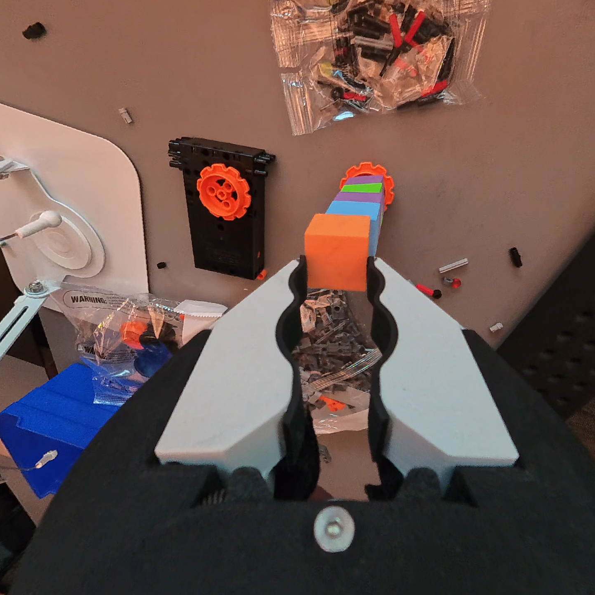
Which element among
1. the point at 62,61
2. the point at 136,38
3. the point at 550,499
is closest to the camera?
the point at 550,499

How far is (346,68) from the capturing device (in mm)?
208

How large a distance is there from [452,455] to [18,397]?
29.35 inches

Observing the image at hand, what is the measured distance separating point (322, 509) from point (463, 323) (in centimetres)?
28.1

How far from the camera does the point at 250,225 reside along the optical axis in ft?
0.892

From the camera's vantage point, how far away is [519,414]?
0.065 metres

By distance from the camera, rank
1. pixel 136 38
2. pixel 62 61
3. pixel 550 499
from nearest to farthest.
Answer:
pixel 550 499
pixel 136 38
pixel 62 61

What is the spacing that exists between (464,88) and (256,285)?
9.12 inches

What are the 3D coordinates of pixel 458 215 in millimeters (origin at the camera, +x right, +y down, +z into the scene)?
(124, -62, 240)

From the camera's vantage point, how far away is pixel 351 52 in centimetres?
20.2

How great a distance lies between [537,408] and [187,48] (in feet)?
0.942

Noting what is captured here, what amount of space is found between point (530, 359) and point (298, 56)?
0.289 metres

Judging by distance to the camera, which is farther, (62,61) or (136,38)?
(62,61)

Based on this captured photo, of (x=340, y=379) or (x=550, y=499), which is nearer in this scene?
(x=550, y=499)

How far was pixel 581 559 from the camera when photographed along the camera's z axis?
4.4 cm

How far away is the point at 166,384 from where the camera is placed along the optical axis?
81 mm

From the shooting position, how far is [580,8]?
16.2 centimetres

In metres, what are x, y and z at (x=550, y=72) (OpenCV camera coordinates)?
(0.150, -0.133, 0.180)

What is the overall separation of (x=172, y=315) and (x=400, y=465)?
0.315 metres

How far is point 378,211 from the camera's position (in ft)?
0.524

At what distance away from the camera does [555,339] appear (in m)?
0.245

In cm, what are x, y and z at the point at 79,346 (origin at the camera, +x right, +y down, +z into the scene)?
(-23.4, 5.5, 40.0)
